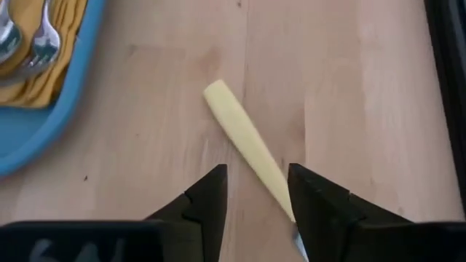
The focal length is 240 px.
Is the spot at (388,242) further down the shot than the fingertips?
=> Yes.
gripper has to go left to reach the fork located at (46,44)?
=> Yes.
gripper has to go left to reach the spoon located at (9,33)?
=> Yes.
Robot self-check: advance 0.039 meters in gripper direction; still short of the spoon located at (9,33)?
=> Yes.
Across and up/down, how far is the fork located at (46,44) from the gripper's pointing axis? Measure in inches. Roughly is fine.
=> Left by 6 inches, up by 2 inches.
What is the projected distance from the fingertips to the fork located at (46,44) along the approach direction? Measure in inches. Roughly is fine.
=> 3 inches.
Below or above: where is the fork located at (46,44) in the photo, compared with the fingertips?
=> Above.
